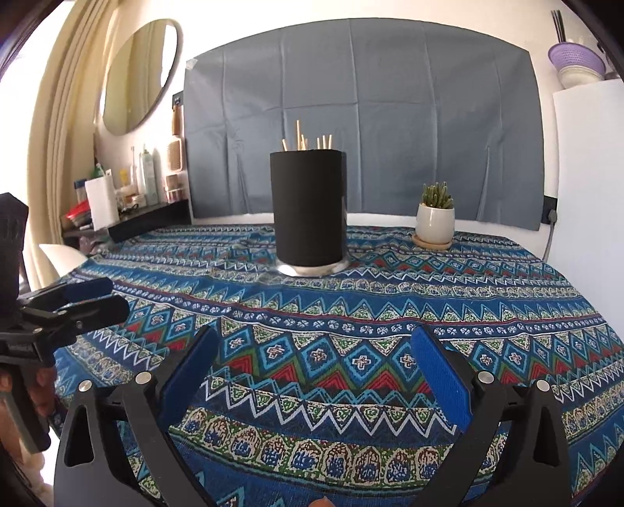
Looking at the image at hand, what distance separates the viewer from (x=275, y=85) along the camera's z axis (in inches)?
21.55

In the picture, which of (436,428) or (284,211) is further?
(284,211)

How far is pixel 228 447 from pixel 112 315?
10.8cm

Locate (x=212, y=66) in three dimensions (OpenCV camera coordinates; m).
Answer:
(-0.325, -0.640, 0.552)

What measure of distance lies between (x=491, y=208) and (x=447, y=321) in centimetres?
52.7

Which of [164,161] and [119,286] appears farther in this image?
[164,161]

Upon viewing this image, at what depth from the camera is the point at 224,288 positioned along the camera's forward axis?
294mm

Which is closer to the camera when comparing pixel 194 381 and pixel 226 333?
pixel 194 381

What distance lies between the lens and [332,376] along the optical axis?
16.1 centimetres

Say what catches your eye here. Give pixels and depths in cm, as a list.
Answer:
- small potted cactus [435,220]: 38.0 cm

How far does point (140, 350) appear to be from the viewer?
0.577 ft

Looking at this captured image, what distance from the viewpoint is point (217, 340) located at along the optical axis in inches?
4.23

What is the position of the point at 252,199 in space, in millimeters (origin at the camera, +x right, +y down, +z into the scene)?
(-177, -182, 698)

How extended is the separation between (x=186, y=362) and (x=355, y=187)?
0.60 meters

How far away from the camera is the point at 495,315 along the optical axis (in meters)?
0.20

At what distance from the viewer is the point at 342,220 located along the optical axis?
317 millimetres

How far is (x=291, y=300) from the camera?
26.3 centimetres

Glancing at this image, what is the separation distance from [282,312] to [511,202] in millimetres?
690
